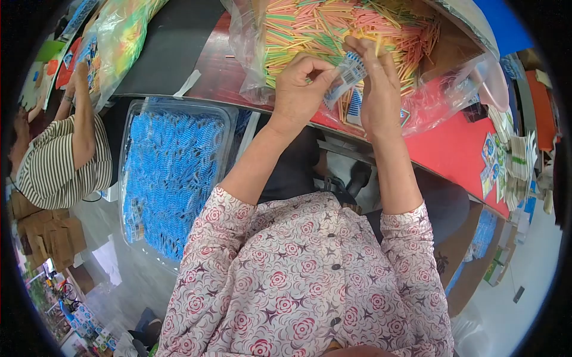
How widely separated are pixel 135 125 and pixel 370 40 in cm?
55.0

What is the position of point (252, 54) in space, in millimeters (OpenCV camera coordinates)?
(-62, -219, 251)

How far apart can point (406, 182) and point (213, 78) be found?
405mm

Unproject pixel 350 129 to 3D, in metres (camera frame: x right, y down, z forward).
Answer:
(0.116, -0.101, 0.324)

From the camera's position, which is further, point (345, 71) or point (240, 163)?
point (240, 163)

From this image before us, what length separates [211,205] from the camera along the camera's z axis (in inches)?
10.52

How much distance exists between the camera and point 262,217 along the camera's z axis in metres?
0.413

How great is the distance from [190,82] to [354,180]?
87.4 cm

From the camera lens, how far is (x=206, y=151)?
0.366 m

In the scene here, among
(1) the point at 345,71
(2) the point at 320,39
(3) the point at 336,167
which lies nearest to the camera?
(1) the point at 345,71

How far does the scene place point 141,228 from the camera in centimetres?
40.9

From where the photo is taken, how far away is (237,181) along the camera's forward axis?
25.9 centimetres

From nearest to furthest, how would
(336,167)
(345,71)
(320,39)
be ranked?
1. (345,71)
2. (320,39)
3. (336,167)

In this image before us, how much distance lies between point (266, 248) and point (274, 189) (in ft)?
0.643

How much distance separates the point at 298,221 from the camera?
0.328m

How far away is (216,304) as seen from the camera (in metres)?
0.158

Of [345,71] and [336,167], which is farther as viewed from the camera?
[336,167]

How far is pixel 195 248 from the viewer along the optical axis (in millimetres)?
235

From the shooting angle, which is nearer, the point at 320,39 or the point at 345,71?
the point at 345,71

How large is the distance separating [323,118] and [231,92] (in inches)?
7.35

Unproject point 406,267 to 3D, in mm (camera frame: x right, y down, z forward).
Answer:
(181, 130, 217)

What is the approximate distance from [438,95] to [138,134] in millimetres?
731

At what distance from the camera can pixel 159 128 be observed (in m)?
0.361
